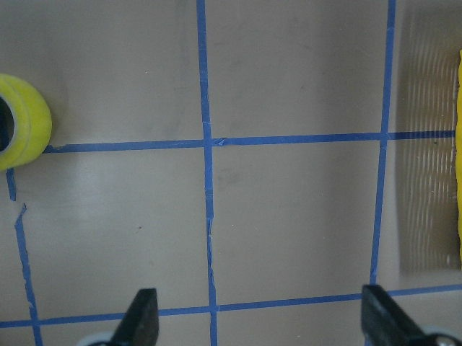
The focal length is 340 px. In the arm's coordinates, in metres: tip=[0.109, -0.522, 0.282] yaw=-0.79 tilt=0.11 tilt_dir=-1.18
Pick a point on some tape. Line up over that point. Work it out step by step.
Tape: pixel (26, 104)
Where the gripper would land: (220, 184)
Offset right in the image ≈ -0.212 m
Offset up in the image ≈ 0.107 m
Image right, in the arm's axes = (cos(yaw), sin(yaw)) = (cos(-0.79), sin(-0.79)) = (0.704, -0.710)
Image up, in the arm's axes = (-sin(yaw), cos(yaw)) = (0.710, 0.704)
Move = offset right × image right + offset up × image up = -0.212 × (0.704, -0.710) + 0.107 × (0.710, 0.704) = (-0.073, 0.226) m
Target = tip + move = (0.109, -0.522) + (-0.073, 0.226) = (0.036, -0.296) m
Distance to move = √((-0.073)² + 0.226²) = 0.237 m
Lined up before moving (within 0.02 m)? 0.237 ≥ 0.02, so no
